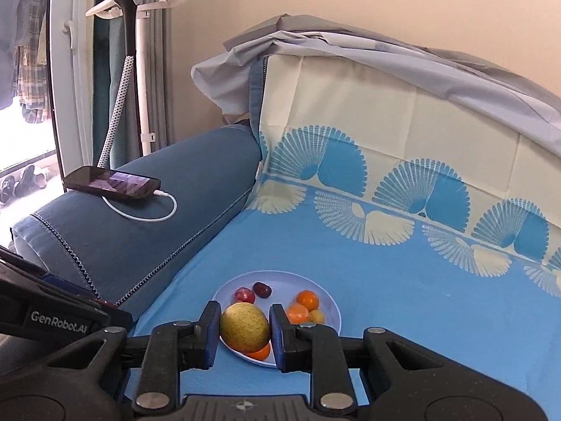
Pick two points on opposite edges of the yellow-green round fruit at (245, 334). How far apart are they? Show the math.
Physical size: about 2.3 cm
Edge pixels: (245, 302), (245, 354)
Size in pixels = 354 - 302 = 52 px
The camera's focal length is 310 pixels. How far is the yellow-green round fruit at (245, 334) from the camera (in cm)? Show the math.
Depth = focal length * physical size / size in pixels = 310 * 2.3 / 52 = 13.7 cm
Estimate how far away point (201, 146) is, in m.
0.699
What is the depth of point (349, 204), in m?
0.787
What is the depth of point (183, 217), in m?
0.551
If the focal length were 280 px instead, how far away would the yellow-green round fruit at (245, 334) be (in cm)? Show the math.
Depth = focal length * physical size / size in pixels = 280 * 2.3 / 52 = 12.4 cm
